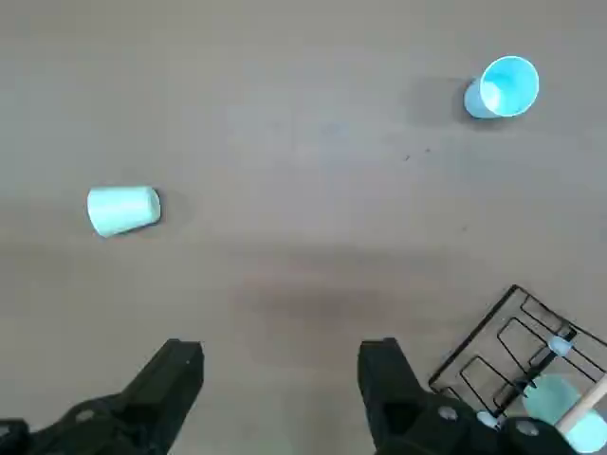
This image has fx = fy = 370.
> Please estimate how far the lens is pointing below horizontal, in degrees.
82°
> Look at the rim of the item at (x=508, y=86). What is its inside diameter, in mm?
67mm
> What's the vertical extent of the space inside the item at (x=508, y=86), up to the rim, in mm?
72mm
